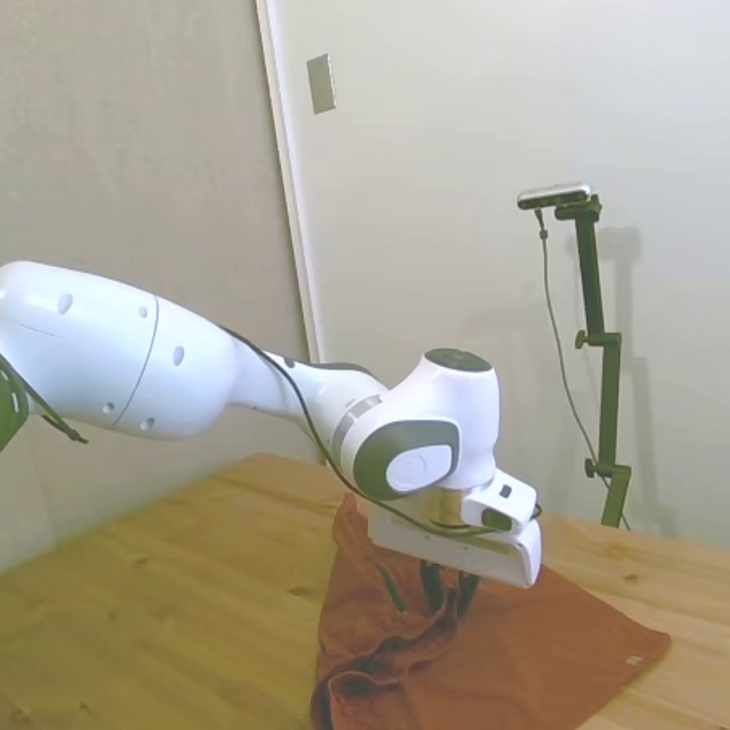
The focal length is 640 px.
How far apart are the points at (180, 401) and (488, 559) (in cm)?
39.9
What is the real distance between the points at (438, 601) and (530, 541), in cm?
17.3
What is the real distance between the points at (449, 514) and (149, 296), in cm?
37.5
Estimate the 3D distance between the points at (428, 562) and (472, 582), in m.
0.054
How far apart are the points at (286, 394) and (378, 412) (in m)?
0.106
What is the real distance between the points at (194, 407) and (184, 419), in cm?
1.2
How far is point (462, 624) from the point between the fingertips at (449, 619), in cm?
2.5
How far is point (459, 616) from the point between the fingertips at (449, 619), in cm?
2.8
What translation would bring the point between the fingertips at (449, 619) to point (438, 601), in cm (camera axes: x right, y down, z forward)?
-1.5, -2.4, -0.8
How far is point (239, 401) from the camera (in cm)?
61.6
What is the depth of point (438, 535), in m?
0.713
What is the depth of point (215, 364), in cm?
47.6
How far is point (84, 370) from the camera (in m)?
0.430
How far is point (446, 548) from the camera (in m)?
0.714
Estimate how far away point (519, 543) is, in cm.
65.7
